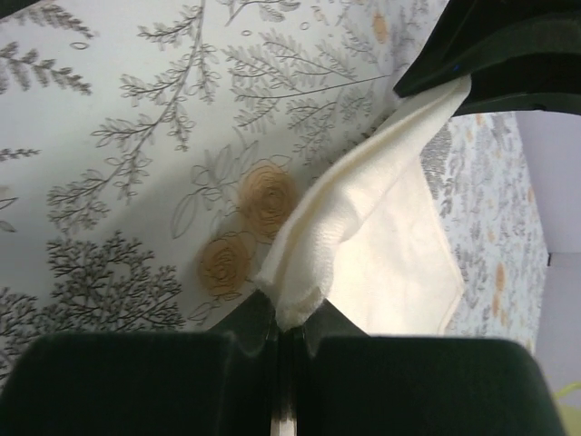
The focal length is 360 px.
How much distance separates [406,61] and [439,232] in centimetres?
15.1

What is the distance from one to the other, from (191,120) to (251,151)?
0.034 m

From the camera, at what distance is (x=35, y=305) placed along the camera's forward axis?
112 mm

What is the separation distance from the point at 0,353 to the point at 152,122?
9.2cm

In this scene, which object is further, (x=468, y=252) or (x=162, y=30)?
(x=468, y=252)

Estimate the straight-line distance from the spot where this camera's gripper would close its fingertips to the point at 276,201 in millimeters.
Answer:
48

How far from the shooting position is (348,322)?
0.082 metres

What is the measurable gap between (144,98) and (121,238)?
0.055m

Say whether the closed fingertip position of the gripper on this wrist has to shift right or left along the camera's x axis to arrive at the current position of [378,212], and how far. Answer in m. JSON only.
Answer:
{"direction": "right", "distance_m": 0.062}

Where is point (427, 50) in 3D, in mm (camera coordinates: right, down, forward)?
(90, -113, 234)

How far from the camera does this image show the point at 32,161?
0.112 meters

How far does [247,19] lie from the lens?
0.175 meters

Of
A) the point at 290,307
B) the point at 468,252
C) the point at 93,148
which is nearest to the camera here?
the point at 290,307

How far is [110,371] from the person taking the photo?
0.032 metres

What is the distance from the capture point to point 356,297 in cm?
22.5

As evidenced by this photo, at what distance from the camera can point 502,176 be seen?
485 mm

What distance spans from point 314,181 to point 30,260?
0.140 metres

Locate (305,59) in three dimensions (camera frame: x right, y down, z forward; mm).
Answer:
(8, -93, 204)

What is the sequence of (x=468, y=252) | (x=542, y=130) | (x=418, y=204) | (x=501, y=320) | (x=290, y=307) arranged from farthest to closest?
(x=542, y=130) → (x=501, y=320) → (x=468, y=252) → (x=418, y=204) → (x=290, y=307)

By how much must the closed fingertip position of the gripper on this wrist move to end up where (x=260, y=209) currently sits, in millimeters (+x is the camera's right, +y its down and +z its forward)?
(-14, -25, 28)

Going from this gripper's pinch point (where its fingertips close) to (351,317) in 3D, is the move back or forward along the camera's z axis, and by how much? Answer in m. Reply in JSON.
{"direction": "forward", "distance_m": 0.071}

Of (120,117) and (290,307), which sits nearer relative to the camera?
(290,307)

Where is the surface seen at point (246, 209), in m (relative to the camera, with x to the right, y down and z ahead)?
(-0.021, -0.006, 0.172)

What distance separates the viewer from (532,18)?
16.7 centimetres

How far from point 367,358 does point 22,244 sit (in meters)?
0.119

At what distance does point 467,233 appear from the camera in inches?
15.00

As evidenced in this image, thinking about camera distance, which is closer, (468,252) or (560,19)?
(560,19)
